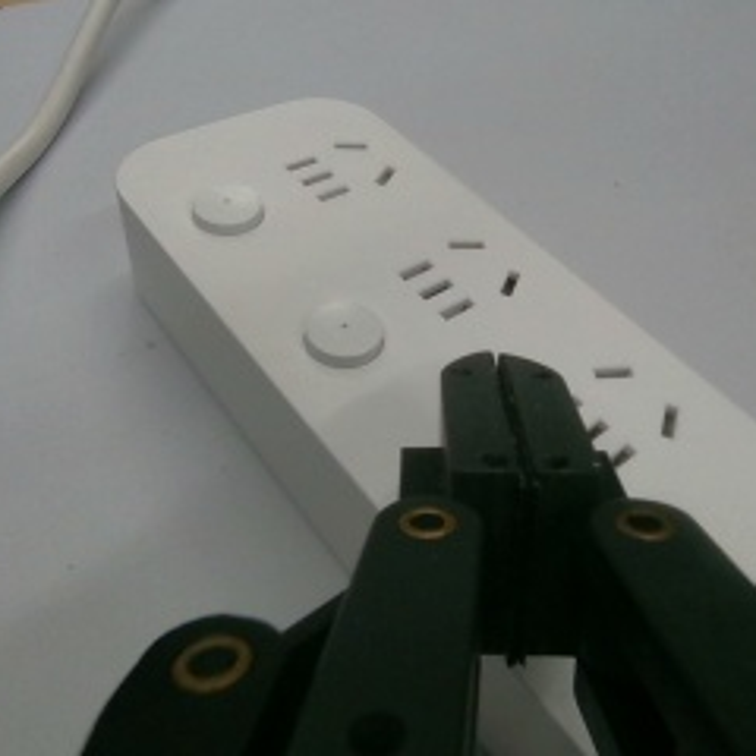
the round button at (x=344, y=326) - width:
14 mm
